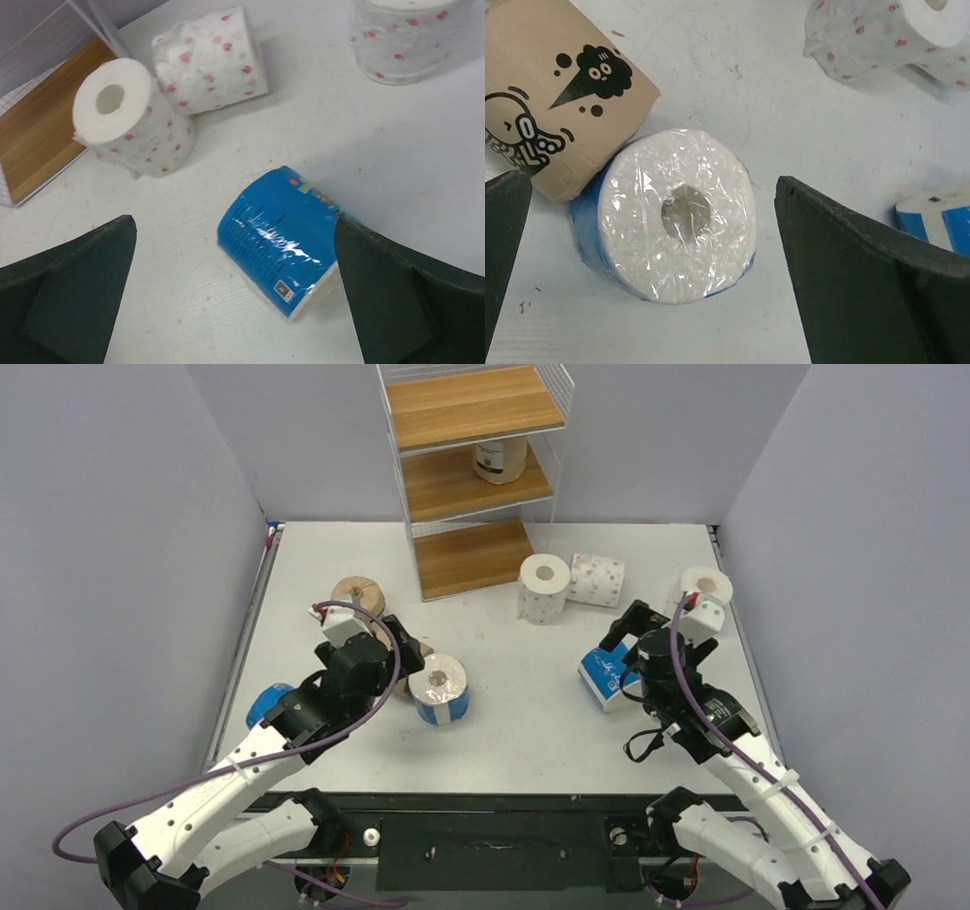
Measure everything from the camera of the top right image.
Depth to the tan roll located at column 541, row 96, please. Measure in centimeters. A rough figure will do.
around 25 cm
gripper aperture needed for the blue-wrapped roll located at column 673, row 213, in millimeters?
around 111 mm
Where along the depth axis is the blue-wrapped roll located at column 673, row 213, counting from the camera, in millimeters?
around 262 mm
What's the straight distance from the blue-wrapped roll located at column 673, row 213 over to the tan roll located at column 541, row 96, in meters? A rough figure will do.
around 0.11 m
